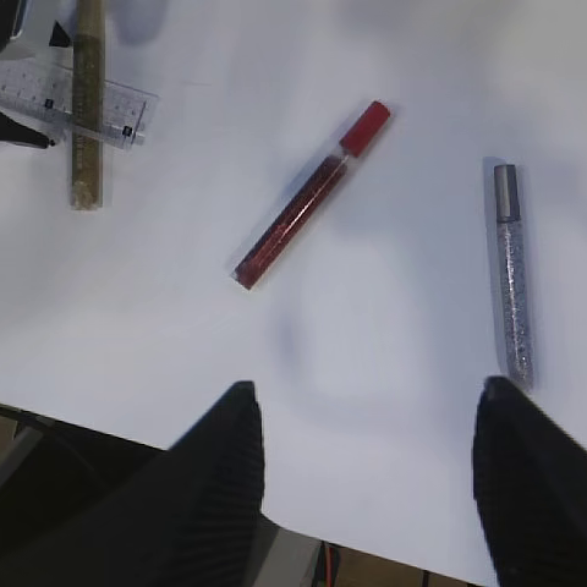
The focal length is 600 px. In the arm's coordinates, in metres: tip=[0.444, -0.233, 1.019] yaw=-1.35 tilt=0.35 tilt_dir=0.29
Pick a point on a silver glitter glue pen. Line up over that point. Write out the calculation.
Silver glitter glue pen: at (505, 177)
Spot straight below the gripper: (367, 282)
Error right in the picture ≈ 0.078 m
Error up in the picture ≈ 0.060 m
Picture right, in the arm's axes = (cos(yaw), sin(yaw)) = (cos(-1.35), sin(-1.35)) = (0.219, -0.976)
Picture up, in the arm's axes = (-sin(yaw), cos(yaw)) = (0.976, 0.219)
Move = error right * picture right + error up * picture up = 0.078 * (0.219, -0.976) + 0.060 * (0.976, 0.219) = (0.076, -0.063) m
New position = tip + move = (0.444, -0.233) + (0.076, -0.063) = (0.520, -0.296) m
Distance to move = sqrt(0.076^2 + (-0.063)^2) = 0.099 m
Lined up before the move (within 0.02 m)? 0.099 >= 0.02, so no
